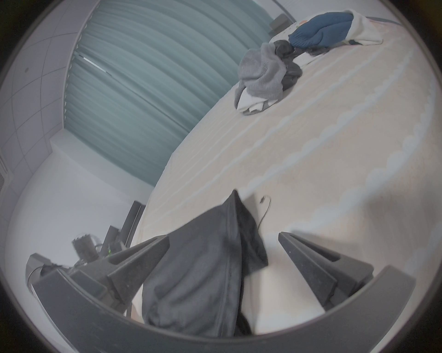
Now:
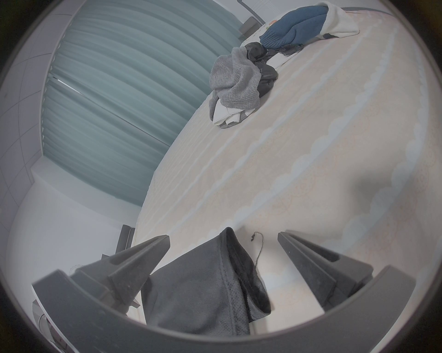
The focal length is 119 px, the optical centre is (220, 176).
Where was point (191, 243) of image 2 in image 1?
[204, 209]
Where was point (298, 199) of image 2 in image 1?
[304, 171]
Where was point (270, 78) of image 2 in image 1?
[294, 75]
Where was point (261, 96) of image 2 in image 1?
[284, 90]
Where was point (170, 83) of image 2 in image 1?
[196, 70]
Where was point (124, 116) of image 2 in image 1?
[149, 97]
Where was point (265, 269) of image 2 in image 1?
[267, 228]
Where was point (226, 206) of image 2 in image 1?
[241, 177]
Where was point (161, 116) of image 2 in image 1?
[185, 101]
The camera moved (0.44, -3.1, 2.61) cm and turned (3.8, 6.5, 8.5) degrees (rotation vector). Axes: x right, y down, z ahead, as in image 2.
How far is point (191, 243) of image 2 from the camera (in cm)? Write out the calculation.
Match in image 1: (204, 209)
Lens distortion: too large to triangulate
Estimated depth ≈ 18.6 cm
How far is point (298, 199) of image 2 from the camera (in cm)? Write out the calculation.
Match in image 1: (304, 171)
Lens distortion: too large to triangulate
Estimated depth ≈ 9.6 cm
